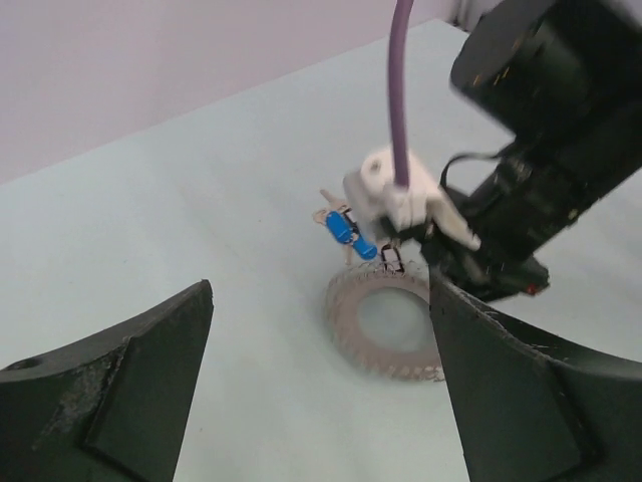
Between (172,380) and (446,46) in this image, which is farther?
(446,46)

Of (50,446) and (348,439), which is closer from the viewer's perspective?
(50,446)

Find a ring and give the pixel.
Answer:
(346, 316)

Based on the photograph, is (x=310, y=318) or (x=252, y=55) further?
(x=252, y=55)

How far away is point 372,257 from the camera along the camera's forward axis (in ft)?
1.568

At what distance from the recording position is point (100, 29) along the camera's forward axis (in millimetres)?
505

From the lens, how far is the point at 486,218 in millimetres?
243

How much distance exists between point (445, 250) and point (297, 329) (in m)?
0.231

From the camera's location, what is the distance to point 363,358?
0.406 m

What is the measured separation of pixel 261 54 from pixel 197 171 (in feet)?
0.795

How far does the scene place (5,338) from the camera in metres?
0.424

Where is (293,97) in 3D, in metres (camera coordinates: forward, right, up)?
(0.671, -0.053, 0.251)

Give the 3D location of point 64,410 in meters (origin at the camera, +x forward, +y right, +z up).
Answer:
(0.065, -0.044, -0.028)

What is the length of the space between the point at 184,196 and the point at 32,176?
238 mm

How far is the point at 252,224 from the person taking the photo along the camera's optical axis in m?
0.513

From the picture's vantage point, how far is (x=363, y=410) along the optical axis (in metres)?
0.376

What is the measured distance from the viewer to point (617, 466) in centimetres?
5.9
